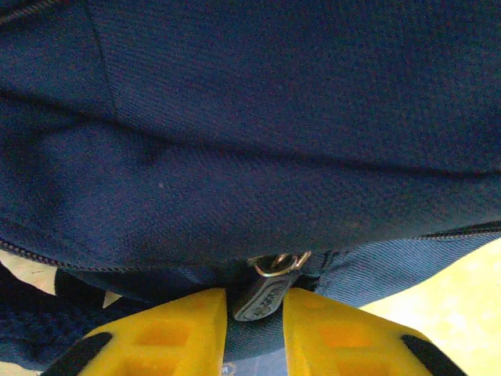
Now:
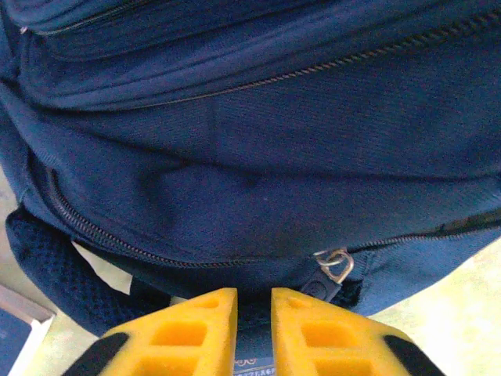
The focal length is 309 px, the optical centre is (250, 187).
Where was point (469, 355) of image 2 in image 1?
hidden
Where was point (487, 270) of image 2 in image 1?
[468, 264]
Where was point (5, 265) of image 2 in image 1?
out of view
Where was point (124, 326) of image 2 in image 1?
on the gripper
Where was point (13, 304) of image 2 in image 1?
out of view
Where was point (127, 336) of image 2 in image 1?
on the gripper
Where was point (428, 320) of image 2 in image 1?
[400, 317]
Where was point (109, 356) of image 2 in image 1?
on the gripper
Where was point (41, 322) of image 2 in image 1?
out of view
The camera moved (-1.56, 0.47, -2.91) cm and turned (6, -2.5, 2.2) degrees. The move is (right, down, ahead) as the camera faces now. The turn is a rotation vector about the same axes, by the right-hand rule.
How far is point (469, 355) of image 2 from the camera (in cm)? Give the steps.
Match in image 1: hidden, so can't triangulate
Depth ~ 18.9 cm
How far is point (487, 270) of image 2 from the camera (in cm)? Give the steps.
Match in image 1: (468, 264)
Lens distortion: small
Without the rotation = (468, 264) rotated by (-6, 2.5, -2.2) degrees = (500, 293)
Shift in y = 293 - 270 = 23 px
Pixels from centre = 293 - 187 = 106 px
Depth = (focal length * move down - pixels from centre * move ahead) / shift = (309 * 0.47 - 106 * (-2.91)) / 23 = (145.23 - (-308.46)) / 23 = 453.69 / 23 = 19.7 cm
